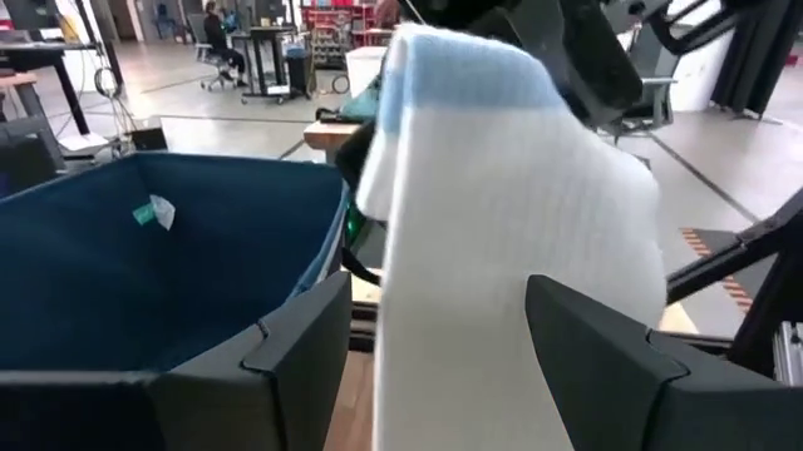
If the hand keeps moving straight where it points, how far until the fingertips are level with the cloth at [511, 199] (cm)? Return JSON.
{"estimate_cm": 0.8}

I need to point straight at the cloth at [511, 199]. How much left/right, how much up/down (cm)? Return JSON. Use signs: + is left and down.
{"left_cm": -1.8, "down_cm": -2.6}

